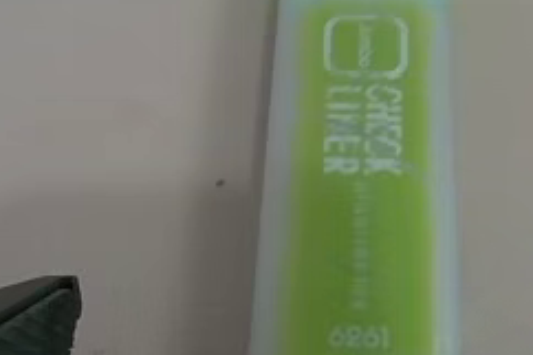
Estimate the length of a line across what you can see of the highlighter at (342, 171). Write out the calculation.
Real span ≈ 2.3 cm
Edges: (263, 171), (452, 171)
Span in pixels = 452 − 263 = 189 px
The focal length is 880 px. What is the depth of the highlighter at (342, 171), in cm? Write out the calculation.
Distance = focal length × real span / span in pixels = 880 × 2.3 / 189 = 10.7 cm
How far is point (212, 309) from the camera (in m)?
0.116
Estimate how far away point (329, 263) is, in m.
0.097
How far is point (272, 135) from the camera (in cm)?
10.9
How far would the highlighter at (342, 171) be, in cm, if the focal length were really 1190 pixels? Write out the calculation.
Distance = focal length × real span / span in pixels = 1190 × 2.3 / 189 = 14.5 cm
